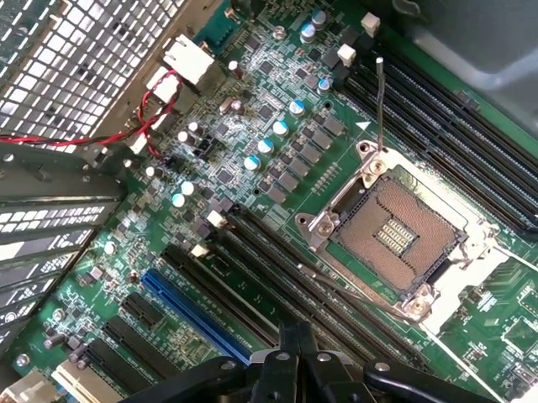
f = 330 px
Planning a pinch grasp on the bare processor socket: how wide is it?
5.9 centimeters
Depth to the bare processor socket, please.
19.5 centimeters
